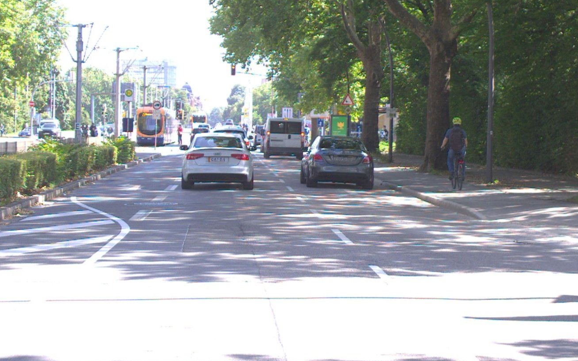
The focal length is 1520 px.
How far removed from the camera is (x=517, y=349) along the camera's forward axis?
11.1 m

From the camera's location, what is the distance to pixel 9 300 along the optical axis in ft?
44.5

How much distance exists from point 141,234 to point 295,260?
4437 millimetres

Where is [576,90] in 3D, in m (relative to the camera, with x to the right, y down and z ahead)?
(9.00, -2.83, 47.62)

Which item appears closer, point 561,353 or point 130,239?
point 561,353

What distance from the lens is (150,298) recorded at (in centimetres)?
1368

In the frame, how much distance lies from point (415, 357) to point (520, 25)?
35.6 meters

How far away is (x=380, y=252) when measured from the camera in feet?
63.3

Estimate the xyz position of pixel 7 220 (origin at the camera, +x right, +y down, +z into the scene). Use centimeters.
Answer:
(-464, 66, 2497)

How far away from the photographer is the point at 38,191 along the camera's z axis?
32.6 meters

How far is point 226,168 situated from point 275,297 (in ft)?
74.6

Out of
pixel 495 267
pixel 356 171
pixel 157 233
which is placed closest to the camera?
pixel 495 267

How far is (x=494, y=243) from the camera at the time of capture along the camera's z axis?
2136 cm

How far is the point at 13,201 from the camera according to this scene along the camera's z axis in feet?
93.8

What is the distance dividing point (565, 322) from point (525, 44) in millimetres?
32333

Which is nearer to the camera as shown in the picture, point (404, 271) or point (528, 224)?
point (404, 271)

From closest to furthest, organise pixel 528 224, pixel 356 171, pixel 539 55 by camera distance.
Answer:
pixel 528 224, pixel 356 171, pixel 539 55

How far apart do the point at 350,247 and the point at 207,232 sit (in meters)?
3.02

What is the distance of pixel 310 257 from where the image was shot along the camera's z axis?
18.3 metres

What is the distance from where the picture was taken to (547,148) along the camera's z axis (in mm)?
52284

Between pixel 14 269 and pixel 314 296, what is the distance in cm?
424

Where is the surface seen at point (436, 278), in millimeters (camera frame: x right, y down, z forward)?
(1575, 1038, 16324)

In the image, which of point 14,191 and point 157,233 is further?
point 14,191
